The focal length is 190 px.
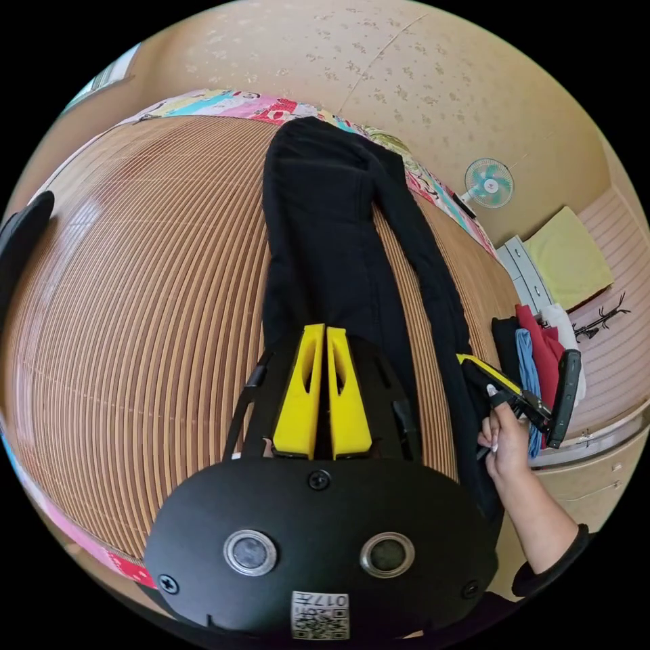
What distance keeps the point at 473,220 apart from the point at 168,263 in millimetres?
1690

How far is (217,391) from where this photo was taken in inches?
5.03

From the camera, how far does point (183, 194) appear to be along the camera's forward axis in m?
0.167

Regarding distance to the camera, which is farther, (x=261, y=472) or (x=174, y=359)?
(x=174, y=359)

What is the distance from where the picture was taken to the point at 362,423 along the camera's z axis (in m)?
0.069

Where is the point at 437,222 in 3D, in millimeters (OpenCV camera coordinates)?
(379, -379, 528)

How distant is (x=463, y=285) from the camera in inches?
16.55

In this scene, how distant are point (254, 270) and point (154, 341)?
4.46 inches

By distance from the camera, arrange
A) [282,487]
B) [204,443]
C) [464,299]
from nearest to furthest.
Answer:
[282,487]
[204,443]
[464,299]

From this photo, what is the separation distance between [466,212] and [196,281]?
1.636 metres

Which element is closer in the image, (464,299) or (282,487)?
(282,487)

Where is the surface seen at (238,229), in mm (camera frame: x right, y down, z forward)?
(-98, -115, 183)

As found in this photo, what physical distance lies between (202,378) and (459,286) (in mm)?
531

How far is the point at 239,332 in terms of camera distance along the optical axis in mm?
151

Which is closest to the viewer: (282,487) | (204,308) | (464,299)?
(282,487)

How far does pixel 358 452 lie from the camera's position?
2.37 inches

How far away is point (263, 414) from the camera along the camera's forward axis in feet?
0.231

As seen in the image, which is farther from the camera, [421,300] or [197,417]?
[421,300]

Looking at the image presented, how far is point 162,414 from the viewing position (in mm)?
102

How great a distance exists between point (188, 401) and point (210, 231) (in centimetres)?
17.1

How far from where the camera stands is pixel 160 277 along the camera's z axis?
0.432ft

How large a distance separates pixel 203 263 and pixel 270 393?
15.2 centimetres

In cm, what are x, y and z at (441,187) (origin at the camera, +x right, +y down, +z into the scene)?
(81.8, -103.4, 97.2)
